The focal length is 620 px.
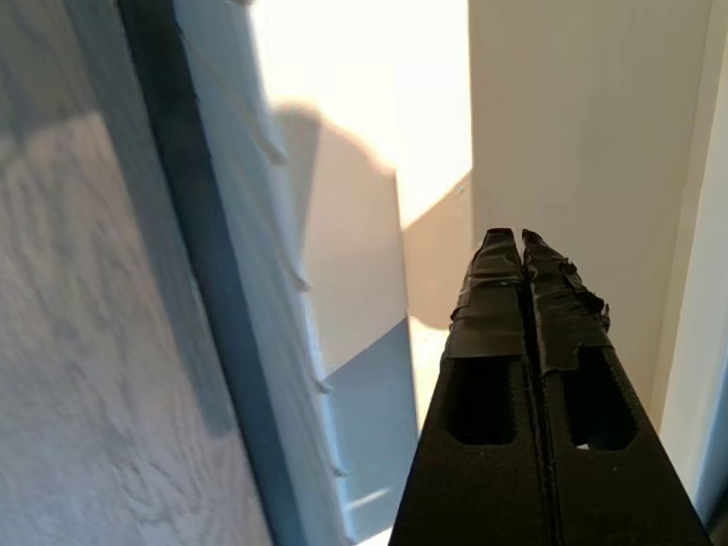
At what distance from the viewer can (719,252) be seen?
139 mm

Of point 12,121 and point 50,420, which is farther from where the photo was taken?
point 50,420

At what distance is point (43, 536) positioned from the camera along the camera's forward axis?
607 mm

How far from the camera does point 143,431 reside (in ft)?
1.95

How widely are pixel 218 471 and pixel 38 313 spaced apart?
233 mm

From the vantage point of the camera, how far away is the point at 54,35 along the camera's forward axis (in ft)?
1.45

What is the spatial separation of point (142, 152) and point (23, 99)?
0.08 meters

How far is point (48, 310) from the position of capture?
51.9cm

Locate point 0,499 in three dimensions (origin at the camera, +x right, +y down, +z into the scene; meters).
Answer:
(-0.309, 0.196, 0.577)

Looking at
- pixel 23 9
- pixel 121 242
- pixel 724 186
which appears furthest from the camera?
pixel 121 242

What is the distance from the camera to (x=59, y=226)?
494 mm

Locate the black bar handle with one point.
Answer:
(194, 213)

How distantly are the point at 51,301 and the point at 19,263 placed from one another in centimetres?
3.6

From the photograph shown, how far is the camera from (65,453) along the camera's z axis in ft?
1.89

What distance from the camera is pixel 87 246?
50.7cm

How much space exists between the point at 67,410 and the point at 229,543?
0.789 feet

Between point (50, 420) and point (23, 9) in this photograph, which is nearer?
point (23, 9)

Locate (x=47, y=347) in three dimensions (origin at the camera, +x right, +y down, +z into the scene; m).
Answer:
(-0.249, 0.060, 0.532)
